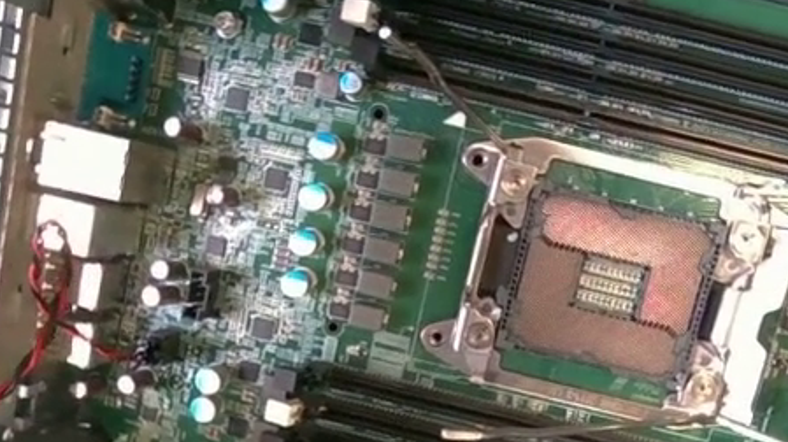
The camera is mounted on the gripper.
Q1. In this picture, how far from the camera is the motherboard at pixel x=478, y=200?
A1. 21.1 cm.

Q2. How far is the CPU socket at pixel x=630, y=292 to the motherboard at pixel x=478, y=200?
A2. 5.4 cm.

Q3. To grasp the CPU socket at pixel x=630, y=292, what opening width is needed?
A3. 8.7 cm.

Q4. Looking at this photo, what's the depth of the CPU socket at pixel x=630, y=292?
A4. 21.2 cm.

